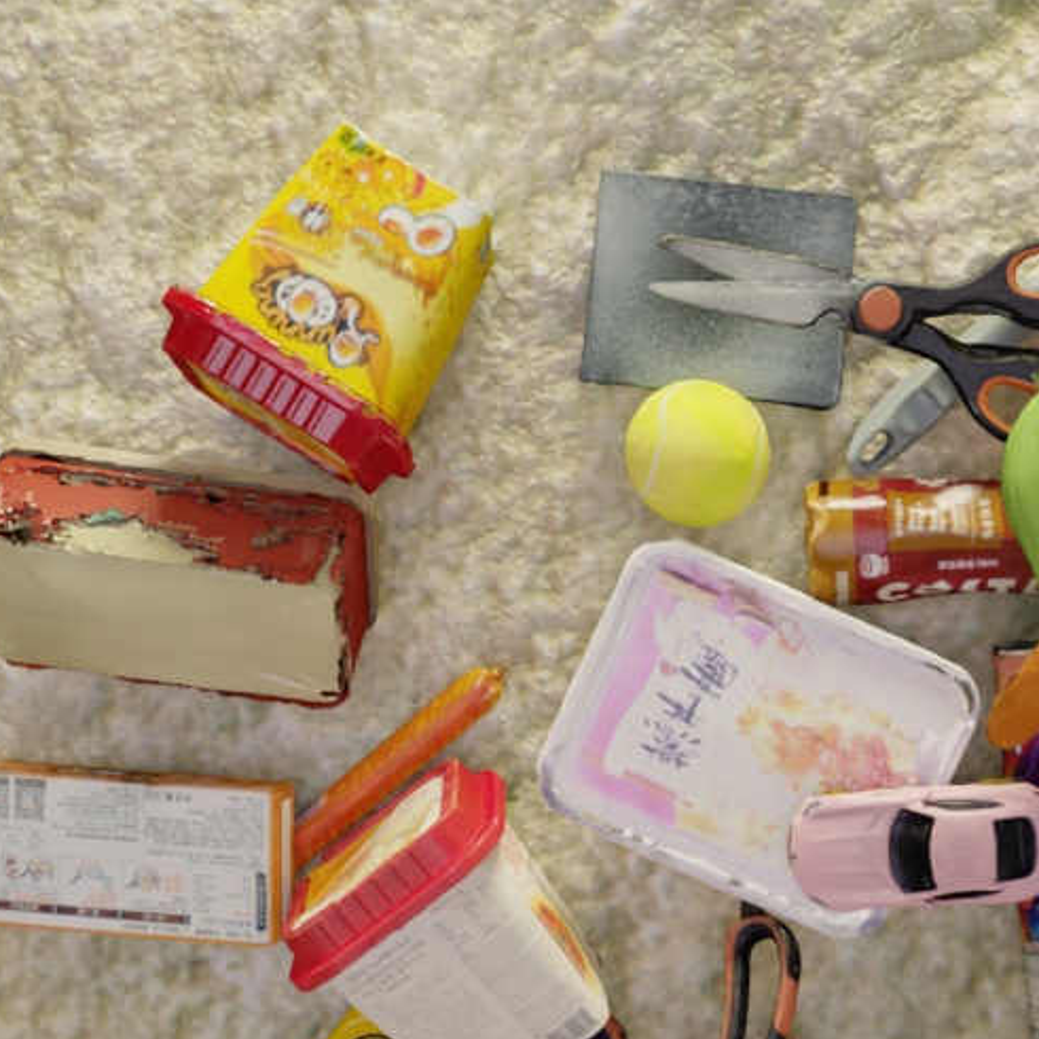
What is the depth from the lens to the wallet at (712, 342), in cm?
88.8
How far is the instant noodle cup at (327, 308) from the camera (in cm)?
84.7
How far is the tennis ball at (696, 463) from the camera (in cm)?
87.2
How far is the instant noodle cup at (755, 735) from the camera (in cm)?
89.2
